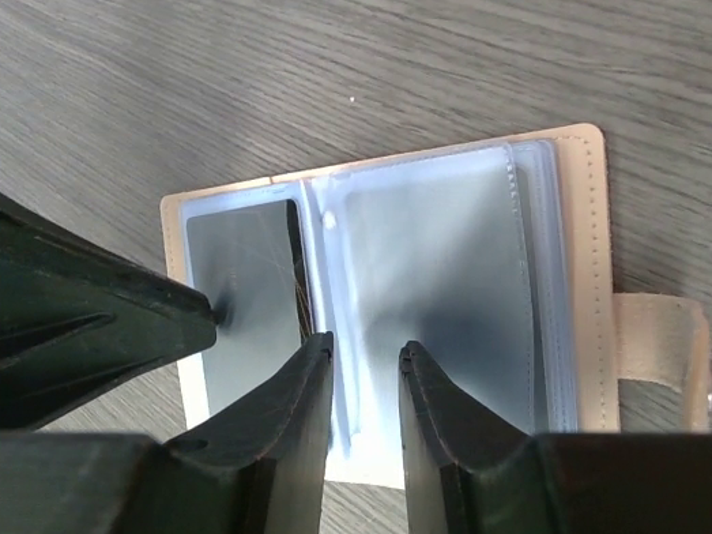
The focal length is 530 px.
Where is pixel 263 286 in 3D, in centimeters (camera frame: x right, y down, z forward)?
(-3.1, 0.7, 18.1)

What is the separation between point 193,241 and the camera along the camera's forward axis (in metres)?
0.20

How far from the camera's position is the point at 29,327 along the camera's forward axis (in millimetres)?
147

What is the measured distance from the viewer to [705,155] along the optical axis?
113 millimetres

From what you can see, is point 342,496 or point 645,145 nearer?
point 645,145

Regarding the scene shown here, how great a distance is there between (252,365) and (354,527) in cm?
6.7

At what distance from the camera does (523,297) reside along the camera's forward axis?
136mm

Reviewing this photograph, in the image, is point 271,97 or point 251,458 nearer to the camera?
point 251,458

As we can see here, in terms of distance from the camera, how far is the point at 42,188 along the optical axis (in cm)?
25.5

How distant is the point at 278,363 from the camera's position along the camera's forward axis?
18.4 centimetres

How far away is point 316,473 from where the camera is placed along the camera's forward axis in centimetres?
10.8

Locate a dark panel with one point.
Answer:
(243, 288)

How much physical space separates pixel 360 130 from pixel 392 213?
0.090ft

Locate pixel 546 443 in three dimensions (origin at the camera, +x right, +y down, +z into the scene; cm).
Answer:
(1.3, 1.2, 3.4)

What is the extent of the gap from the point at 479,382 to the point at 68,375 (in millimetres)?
120

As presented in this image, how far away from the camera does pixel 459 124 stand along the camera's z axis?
0.468 ft

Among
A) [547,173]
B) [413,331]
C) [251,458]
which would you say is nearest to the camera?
[251,458]

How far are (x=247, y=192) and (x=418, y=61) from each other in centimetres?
7.2
